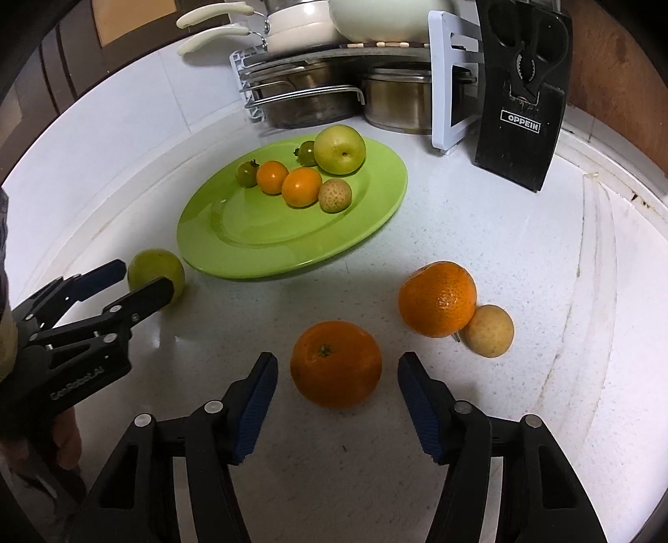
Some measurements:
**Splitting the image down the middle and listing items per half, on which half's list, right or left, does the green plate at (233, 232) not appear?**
right

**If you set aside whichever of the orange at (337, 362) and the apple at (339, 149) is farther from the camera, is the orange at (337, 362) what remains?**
yes

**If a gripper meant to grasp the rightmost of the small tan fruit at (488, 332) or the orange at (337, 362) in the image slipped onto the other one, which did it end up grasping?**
the orange

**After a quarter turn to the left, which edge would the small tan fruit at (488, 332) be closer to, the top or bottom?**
top

